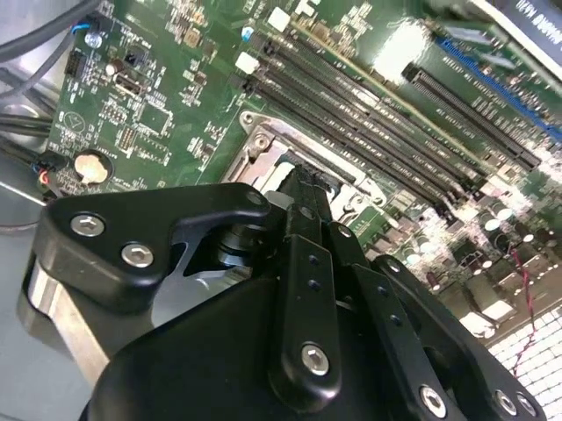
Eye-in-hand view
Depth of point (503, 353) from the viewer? about 8.7 inches
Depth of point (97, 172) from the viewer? about 8.4 inches
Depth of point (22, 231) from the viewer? about 8.1 inches
